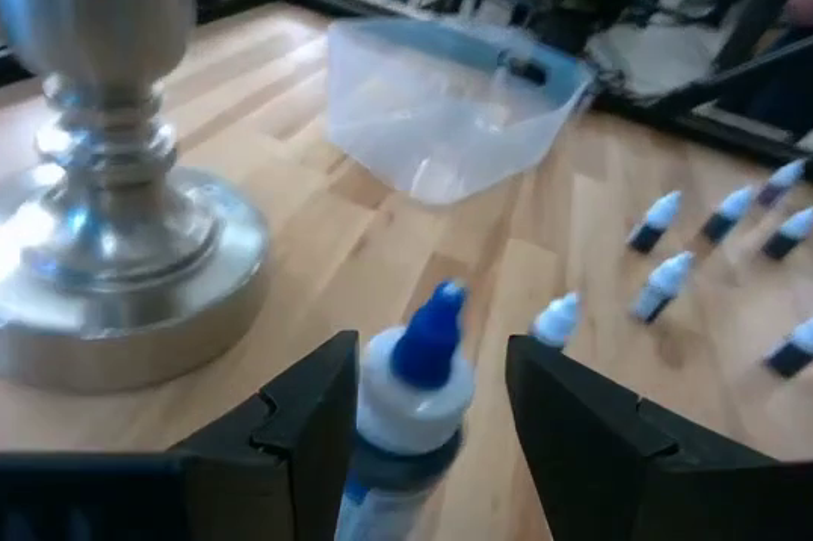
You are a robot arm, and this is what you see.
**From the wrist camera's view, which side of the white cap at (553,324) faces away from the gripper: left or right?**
right

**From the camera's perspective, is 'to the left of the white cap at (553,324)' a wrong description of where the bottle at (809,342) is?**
yes

